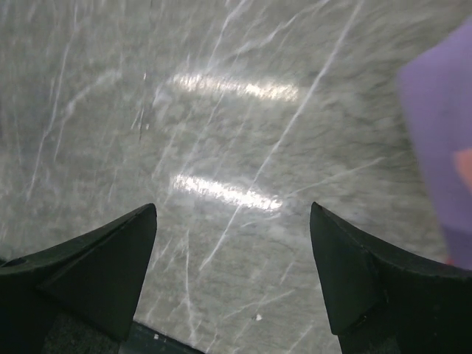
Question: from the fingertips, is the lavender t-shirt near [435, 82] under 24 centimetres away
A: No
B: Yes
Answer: B

